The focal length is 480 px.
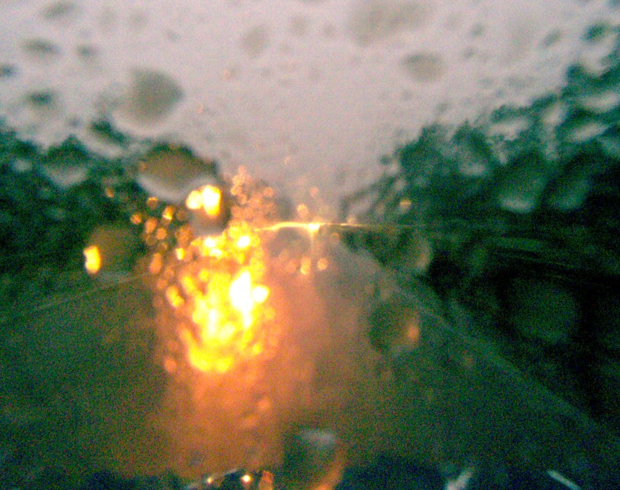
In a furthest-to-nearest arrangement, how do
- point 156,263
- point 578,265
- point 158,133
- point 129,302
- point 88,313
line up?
point 158,133, point 156,263, point 129,302, point 88,313, point 578,265

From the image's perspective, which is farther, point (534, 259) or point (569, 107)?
point (569, 107)

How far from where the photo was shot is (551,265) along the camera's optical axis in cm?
924

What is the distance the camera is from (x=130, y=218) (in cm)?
5325

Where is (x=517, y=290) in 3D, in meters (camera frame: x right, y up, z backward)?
(4.38, -0.94, -10.26)

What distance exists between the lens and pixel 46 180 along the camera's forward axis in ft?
192

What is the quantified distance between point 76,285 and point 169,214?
35.2 m

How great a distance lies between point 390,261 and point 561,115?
51475mm

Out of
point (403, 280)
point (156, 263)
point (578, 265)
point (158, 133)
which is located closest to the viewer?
point (578, 265)

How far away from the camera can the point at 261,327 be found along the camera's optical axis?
7742mm

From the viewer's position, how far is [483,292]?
9.51m

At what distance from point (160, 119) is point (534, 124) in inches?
1896

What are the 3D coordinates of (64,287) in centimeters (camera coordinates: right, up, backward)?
(-705, -121, -1390)

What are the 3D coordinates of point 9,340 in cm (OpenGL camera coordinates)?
(-467, -147, -752)

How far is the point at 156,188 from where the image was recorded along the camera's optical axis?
5207 cm

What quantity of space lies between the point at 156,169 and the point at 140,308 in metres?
45.2

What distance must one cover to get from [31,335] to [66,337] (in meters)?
0.85

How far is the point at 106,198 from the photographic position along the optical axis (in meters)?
51.5

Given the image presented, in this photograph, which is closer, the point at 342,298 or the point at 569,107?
the point at 342,298

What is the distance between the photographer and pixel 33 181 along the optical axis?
61.8 m

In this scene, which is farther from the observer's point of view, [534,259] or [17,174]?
[17,174]

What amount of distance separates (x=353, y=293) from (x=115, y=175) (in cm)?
4741

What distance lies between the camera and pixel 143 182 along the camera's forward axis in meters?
52.8
